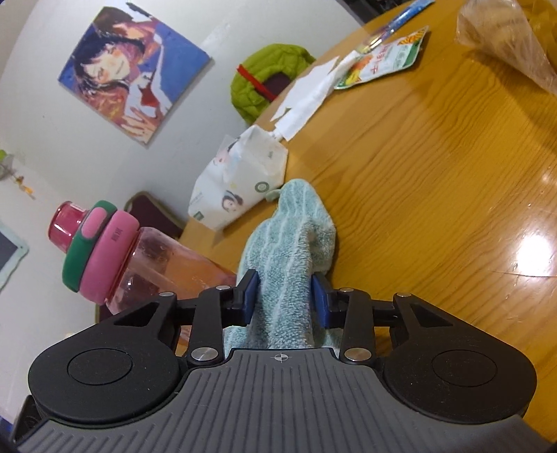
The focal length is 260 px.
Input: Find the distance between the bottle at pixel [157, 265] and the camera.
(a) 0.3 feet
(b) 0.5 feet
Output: (b) 0.5 feet
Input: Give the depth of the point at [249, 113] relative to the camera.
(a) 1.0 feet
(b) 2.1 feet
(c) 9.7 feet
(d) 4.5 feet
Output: (d) 4.5 feet
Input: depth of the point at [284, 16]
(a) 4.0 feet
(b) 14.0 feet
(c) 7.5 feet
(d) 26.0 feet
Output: (a) 4.0 feet
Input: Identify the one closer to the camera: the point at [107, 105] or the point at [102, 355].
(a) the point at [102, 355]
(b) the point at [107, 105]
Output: (a) the point at [102, 355]
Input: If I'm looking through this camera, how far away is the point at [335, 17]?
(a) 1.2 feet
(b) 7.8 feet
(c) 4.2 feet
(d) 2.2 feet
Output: (c) 4.2 feet
